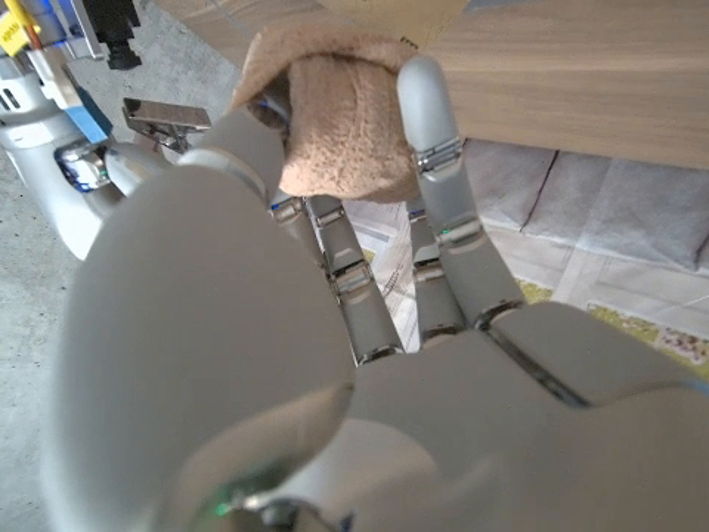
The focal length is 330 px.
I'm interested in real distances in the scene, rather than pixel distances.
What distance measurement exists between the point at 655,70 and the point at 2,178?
1002 mm

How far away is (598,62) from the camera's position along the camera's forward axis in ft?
1.08

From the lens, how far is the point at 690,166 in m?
0.40

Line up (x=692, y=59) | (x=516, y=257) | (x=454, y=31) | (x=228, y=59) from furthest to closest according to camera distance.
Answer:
(x=228, y=59), (x=516, y=257), (x=454, y=31), (x=692, y=59)

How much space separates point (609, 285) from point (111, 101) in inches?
37.90

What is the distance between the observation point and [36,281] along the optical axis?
2.281 feet

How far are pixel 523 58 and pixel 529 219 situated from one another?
21.6 cm

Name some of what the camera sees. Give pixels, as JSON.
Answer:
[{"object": "wrap", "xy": [340, 121]}]

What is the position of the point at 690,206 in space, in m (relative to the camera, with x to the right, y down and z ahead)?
(0.385, -0.063, 0.397)

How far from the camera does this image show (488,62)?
0.40m

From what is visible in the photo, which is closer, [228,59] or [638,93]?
[638,93]

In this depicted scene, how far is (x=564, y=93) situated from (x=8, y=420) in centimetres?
124.0

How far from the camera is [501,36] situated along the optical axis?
1.167 ft

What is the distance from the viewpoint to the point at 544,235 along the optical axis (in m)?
0.49

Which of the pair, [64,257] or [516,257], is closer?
[516,257]

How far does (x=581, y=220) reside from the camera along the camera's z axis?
1.524ft

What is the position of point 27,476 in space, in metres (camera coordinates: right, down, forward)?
(-0.856, 0.506, 0.808)

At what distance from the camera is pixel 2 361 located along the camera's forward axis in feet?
2.30
